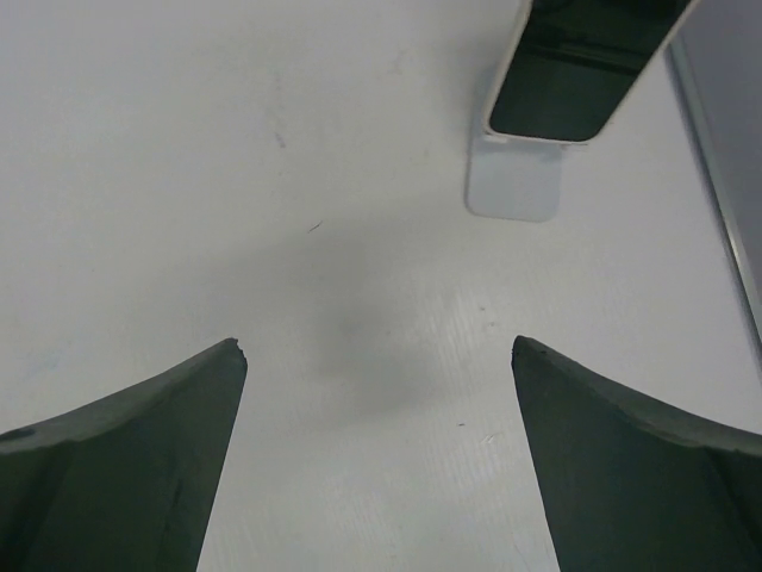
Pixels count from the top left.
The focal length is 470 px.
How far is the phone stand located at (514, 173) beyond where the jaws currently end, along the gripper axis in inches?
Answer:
7.6 in.
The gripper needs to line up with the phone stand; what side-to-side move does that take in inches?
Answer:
3.8 in right.
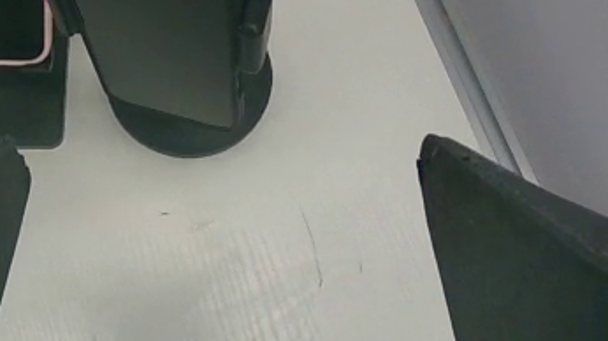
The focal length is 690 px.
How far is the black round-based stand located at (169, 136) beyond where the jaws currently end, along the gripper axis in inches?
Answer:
6.6 in.
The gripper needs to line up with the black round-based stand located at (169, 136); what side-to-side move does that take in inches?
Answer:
1.5 in left.
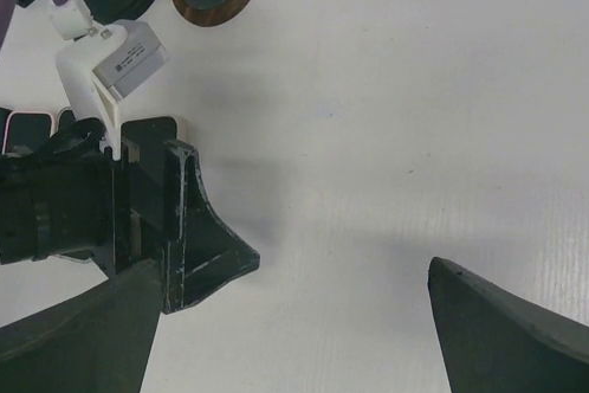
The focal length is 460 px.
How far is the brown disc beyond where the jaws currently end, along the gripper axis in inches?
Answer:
12.1 in.
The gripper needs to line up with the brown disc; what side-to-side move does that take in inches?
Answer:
2.7 in left.
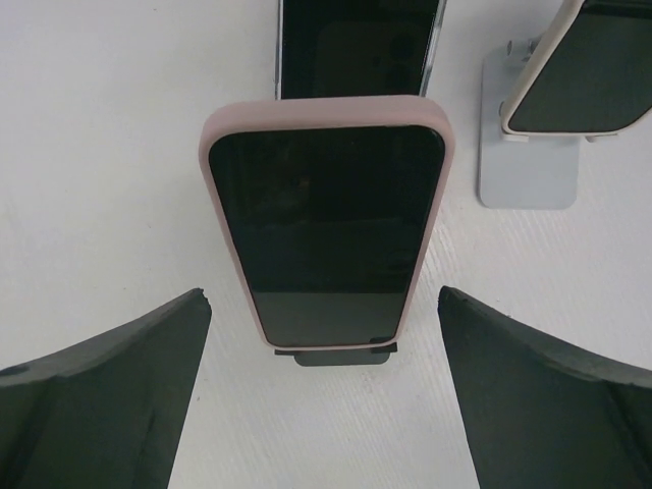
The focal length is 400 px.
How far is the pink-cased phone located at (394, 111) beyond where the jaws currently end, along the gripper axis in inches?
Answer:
0.6 in.
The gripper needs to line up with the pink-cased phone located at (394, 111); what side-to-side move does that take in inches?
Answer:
0.8 in right.
